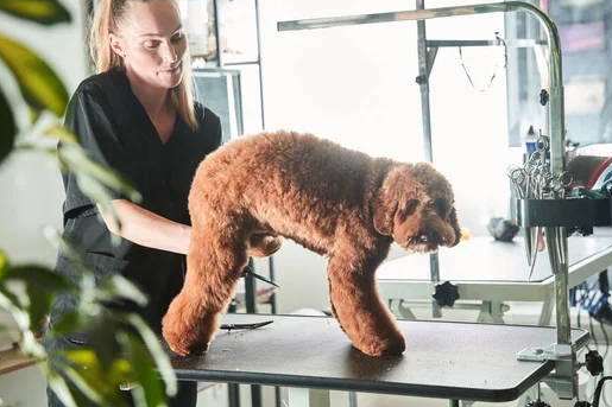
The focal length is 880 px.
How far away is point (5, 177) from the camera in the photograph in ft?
8.08

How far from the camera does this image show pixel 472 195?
3600 mm

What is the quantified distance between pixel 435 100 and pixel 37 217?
1.70 metres

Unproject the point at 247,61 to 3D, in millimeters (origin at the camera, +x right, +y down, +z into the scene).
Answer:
(-214, -525, 3250)

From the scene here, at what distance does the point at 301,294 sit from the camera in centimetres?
372

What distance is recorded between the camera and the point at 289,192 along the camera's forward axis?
1.20m

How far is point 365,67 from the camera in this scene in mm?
3648

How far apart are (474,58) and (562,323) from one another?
7.03 ft

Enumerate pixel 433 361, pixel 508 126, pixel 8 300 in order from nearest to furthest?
pixel 8 300, pixel 433 361, pixel 508 126

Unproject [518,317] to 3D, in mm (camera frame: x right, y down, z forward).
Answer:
(778, 418, 3235)

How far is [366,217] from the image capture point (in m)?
1.20

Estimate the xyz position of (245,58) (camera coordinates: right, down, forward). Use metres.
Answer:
(-0.23, -0.54, 3.30)

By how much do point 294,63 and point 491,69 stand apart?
897 mm

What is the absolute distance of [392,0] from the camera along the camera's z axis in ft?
11.8

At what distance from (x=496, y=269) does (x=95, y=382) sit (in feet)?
6.63

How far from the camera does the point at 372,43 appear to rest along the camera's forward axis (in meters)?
3.65

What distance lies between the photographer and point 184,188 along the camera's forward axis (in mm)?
1499

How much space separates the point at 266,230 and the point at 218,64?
1.70 metres

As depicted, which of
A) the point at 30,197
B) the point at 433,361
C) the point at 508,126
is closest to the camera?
the point at 433,361

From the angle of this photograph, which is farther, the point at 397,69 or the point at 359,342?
the point at 397,69

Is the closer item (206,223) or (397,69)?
(206,223)

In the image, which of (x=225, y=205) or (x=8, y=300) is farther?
(x=225, y=205)

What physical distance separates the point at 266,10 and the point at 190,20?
0.94 m
